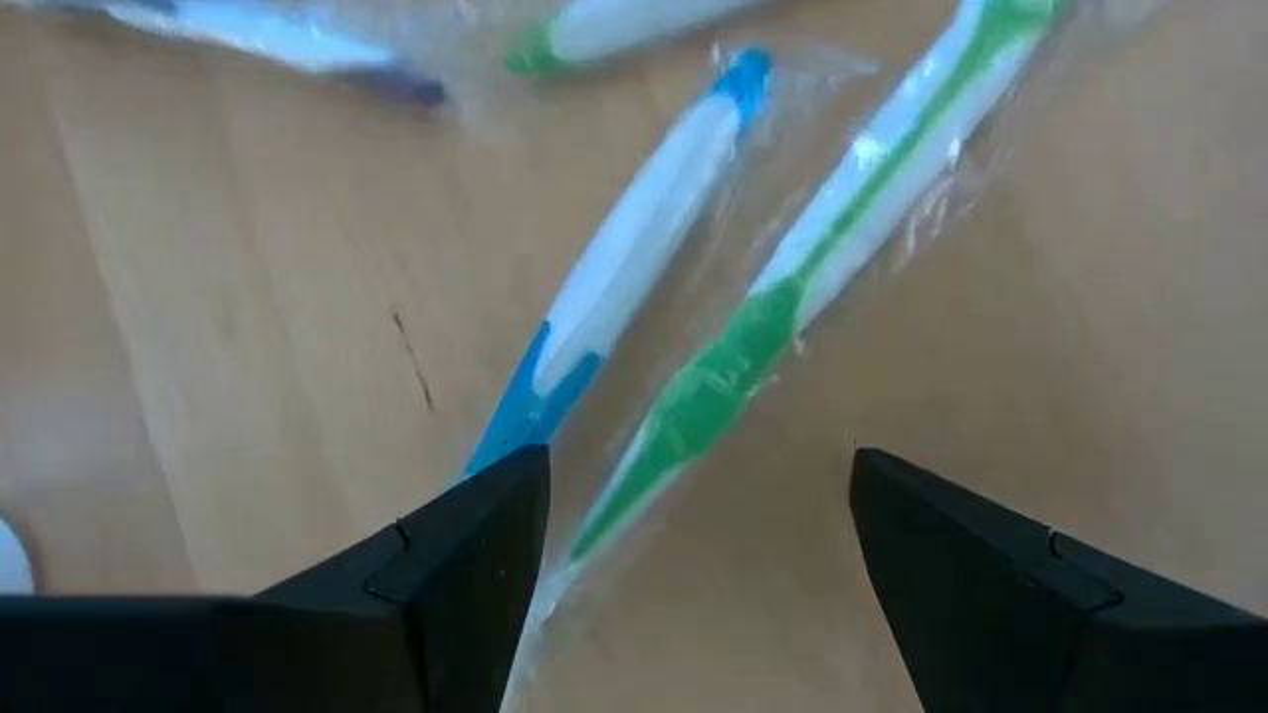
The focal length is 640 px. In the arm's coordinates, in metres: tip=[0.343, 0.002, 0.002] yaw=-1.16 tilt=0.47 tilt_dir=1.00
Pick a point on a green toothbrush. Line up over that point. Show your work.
Green toothbrush: at (749, 345)
Spot straight below the gripper: (705, 470)
Error right in the picture ≈ 0.008 m
Error up in the picture ≈ 0.021 m
Picture right, in the arm's axes = (cos(yaw), sin(yaw)) = (cos(-1.16), sin(-1.16)) = (0.399, -0.917)
Picture up, in the arm's axes = (-sin(yaw), cos(yaw)) = (0.917, 0.399)
Move = error right · picture right + error up · picture up = 0.008 · (0.399, -0.917) + 0.021 · (0.917, 0.399) = (0.022, 0.001) m
New position = tip + move = (0.343, 0.002) + (0.022, 0.001) = (0.365, 0.003) m
Distance to move = √(0.022² + 0.001²) = 0.022 m
Lined up before moving (within 0.02 m)? 0.022 ≥ 0.02, so no
